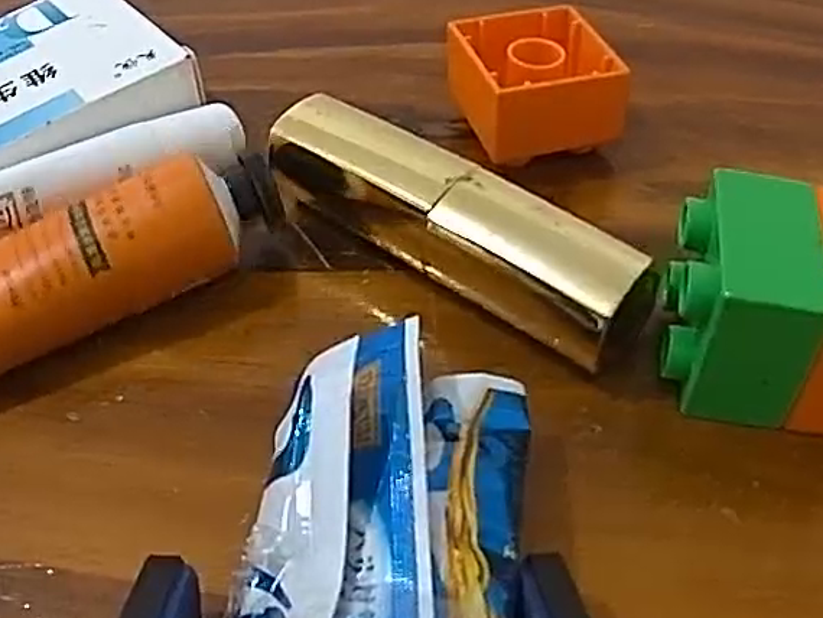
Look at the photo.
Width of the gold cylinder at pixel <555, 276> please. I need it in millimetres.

22 millimetres or so.

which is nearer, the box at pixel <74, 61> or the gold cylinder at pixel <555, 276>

That would be the gold cylinder.

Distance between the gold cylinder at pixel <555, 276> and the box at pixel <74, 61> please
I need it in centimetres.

About 12.2 centimetres, straight-line.

